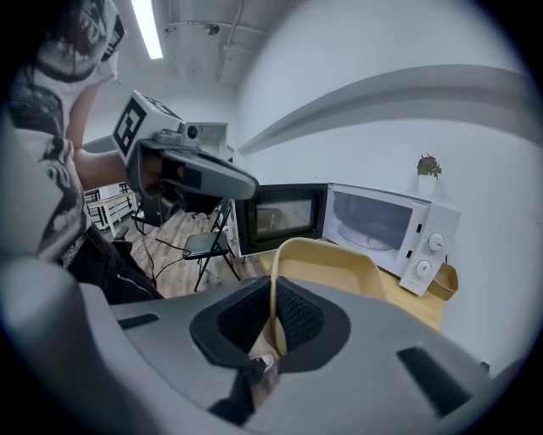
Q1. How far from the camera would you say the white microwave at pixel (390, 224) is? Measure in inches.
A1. roughly 19.3 in

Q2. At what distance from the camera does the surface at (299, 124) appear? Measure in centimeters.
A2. roughly 102.6 cm

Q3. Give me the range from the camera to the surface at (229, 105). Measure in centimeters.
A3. roughly 238.5 cm

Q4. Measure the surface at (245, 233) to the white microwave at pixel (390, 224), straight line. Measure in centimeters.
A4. roughly 66.8 cm

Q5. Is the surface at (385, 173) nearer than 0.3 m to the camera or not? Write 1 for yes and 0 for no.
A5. 0

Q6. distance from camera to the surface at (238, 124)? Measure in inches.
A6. roughly 94.1 in

